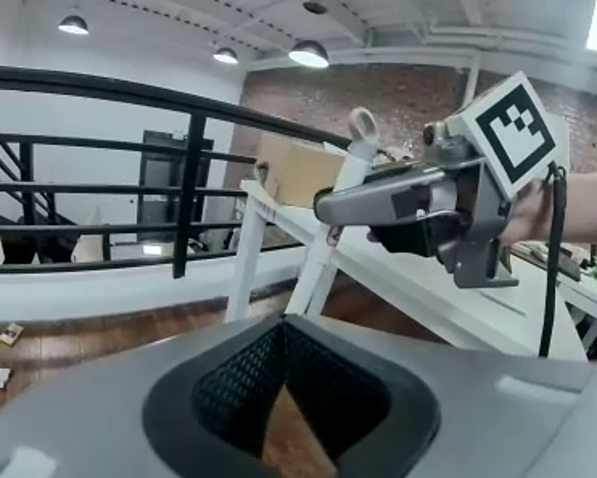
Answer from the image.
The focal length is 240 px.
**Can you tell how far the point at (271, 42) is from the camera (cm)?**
~397.6 centimetres

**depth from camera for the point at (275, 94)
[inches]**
~196.3 inches

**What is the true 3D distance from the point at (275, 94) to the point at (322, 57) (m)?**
~2.902 metres

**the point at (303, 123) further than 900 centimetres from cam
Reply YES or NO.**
NO

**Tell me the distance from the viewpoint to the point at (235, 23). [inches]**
~131.5 inches

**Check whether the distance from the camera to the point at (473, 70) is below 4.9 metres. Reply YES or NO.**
YES

